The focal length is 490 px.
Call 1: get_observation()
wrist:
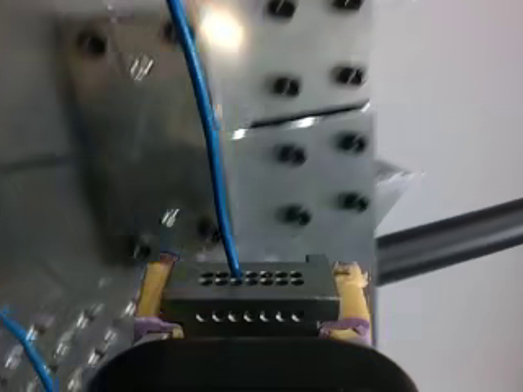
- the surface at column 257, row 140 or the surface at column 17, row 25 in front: surface at column 17, row 25
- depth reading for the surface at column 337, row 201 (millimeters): 224
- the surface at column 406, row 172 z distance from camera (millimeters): 249
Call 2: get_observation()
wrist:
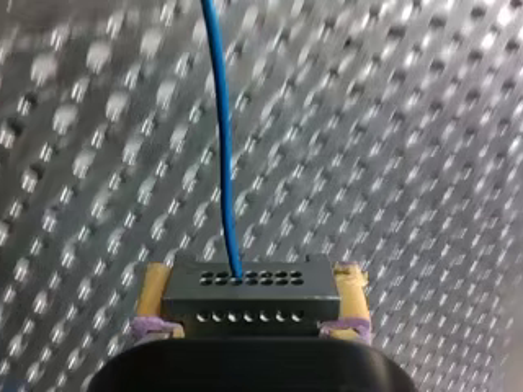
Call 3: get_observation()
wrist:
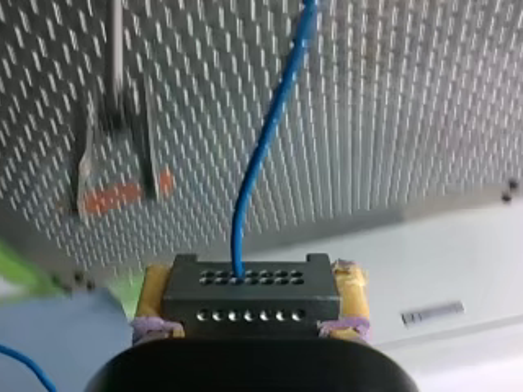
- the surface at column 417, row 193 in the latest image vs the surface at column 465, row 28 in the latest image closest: surface at column 465, row 28 in the latest image
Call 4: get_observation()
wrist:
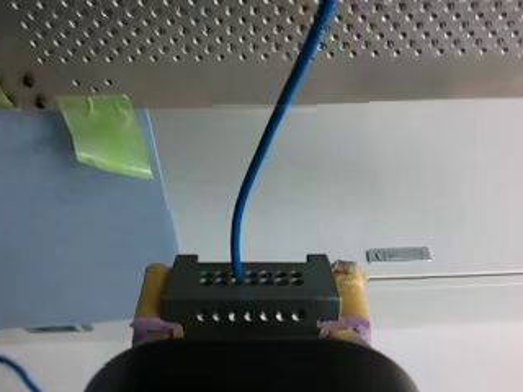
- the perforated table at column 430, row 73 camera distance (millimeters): 442
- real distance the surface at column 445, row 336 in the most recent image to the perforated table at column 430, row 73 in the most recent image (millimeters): 734
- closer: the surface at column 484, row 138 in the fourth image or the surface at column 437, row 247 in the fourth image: surface at column 484, row 138 in the fourth image
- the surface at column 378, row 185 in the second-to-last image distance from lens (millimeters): 454
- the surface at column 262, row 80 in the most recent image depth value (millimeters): 434
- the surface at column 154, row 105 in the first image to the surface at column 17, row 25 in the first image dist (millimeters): 50
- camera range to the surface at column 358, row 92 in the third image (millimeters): 352
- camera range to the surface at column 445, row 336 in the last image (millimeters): 1015
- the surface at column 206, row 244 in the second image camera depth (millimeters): 218
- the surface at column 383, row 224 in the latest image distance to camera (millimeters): 715
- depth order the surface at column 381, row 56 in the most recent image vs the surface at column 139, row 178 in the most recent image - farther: surface at column 139, row 178 in the most recent image
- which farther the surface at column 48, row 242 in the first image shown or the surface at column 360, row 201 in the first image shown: surface at column 360, row 201 in the first image shown
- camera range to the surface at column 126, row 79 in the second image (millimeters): 176
